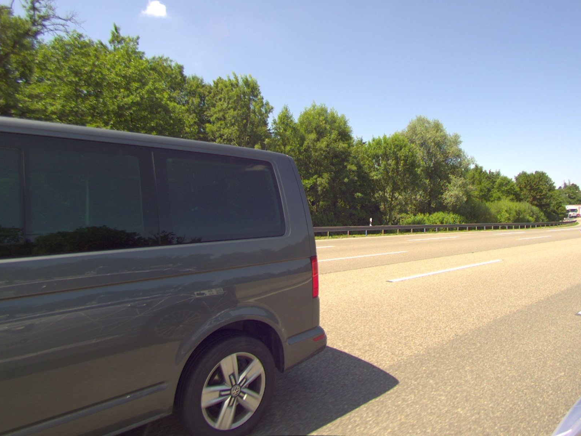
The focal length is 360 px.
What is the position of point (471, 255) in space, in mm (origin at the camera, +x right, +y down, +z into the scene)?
(6505, 1289, 12680)

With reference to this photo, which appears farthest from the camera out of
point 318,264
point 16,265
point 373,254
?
point 373,254

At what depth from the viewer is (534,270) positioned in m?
9.23

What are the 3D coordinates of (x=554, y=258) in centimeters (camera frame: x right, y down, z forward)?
(891, 130, 1176)

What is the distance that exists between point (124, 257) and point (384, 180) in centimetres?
3485

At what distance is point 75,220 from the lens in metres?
1.86

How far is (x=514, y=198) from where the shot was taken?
68.1 metres

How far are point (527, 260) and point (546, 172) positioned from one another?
72.0 meters

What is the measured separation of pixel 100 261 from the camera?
189 centimetres

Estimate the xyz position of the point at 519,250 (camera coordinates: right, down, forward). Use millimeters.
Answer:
(9420, 1271, 14424)

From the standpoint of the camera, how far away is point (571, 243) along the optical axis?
17531 mm

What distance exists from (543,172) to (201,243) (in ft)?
274

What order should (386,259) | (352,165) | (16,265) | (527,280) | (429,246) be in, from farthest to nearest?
(352,165) > (429,246) > (386,259) > (527,280) > (16,265)

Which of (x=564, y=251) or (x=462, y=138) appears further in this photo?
(x=462, y=138)

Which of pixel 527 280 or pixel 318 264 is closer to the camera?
pixel 527 280

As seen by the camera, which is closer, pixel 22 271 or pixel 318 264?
pixel 22 271

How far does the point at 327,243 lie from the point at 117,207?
56.1ft

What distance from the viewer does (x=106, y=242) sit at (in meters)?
1.89

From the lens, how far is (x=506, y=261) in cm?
1113

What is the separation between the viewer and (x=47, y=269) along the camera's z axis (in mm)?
1725

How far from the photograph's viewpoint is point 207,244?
226 cm

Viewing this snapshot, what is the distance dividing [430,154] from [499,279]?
43119 mm

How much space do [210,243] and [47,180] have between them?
896mm
